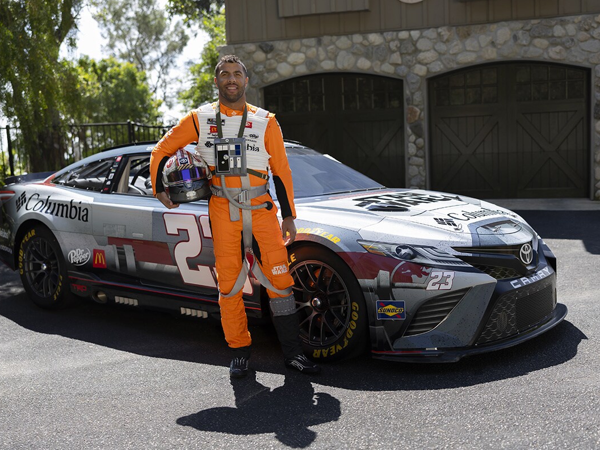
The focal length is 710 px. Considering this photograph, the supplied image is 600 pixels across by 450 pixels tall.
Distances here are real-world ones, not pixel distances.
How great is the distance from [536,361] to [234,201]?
2072 millimetres

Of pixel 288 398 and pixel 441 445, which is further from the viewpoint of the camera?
pixel 288 398

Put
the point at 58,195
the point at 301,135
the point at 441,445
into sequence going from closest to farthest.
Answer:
the point at 441,445
the point at 58,195
the point at 301,135

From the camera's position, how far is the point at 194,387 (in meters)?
4.25

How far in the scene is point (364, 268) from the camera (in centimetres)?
421

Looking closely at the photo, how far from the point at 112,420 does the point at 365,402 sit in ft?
4.44

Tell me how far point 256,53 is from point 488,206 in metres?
9.60

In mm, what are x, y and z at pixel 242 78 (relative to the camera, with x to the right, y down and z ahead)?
(-353, -897, 4324)

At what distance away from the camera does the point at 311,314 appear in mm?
4535

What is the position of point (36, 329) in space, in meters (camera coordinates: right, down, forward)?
(-2.13, 0.84, 5.77)

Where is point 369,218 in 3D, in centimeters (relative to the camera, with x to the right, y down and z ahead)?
(44, -4, 447)

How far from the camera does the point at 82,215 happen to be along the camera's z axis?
5809mm

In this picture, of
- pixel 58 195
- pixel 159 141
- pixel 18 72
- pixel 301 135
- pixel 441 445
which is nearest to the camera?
pixel 441 445

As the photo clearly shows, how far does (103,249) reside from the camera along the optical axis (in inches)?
222

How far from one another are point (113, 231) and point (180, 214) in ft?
2.61

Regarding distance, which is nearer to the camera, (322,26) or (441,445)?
(441,445)

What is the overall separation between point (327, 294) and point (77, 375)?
1684mm

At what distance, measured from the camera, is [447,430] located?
339 cm

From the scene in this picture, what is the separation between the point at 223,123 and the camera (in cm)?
432

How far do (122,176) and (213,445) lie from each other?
299 centimetres

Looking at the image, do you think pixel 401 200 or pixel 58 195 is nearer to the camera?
pixel 401 200

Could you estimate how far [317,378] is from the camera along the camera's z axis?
4.29m

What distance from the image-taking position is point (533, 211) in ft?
36.8
